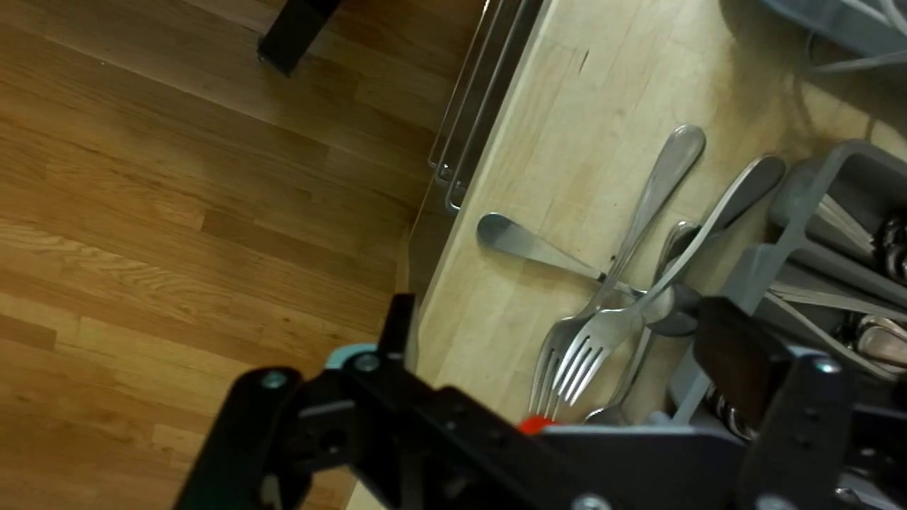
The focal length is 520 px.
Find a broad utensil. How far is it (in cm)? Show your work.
Position in the image: (684, 144)
Edges: (529, 413), (690, 125)
Size in pixels = √((690 - 529)² + (413 - 125)²) = 330 px
Actual size ≈ 20.4 cm
Depth = focal length × actual size / size in pixels = 520 × 20.4 / 330 = 32.1 cm
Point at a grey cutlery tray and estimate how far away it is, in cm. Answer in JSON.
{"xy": [858, 174], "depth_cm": 30.0}
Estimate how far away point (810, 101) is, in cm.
30.7
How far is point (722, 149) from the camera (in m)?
0.309
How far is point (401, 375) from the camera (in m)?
0.110
